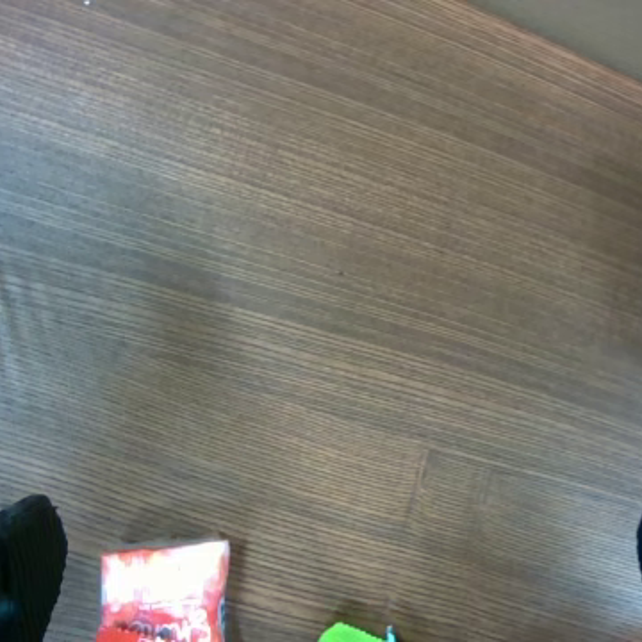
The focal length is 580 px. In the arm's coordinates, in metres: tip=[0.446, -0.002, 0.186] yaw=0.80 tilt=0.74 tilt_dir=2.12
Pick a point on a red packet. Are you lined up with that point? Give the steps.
Red packet: at (164, 582)
Where the gripper would land if lowered vertically: (262, 489)
Error right in the picture: about -0.040 m
Error up in the picture: about -0.036 m
Picture right, in the arm's axes = (cos(yaw), sin(yaw)) = (cos(0.80), sin(0.80)) = (0.697, 0.717)
Picture up, in the arm's axes = (-sin(yaw), cos(yaw)) = (-0.717, 0.697)
Move = error right * picture right + error up * picture up = -0.040 * (0.697, 0.717) + (-0.036) * (-0.717, 0.697) = (-0.002, -0.054) m
New position = tip + move = (0.446, -0.002) + (-0.002, -0.054) = (0.444, -0.056) m
Distance to move = sqrt((-0.002)^2 + (-0.054)^2) = 0.054 m
Lined up (within 0.02 m)? 0.054 >= 0.02, so no
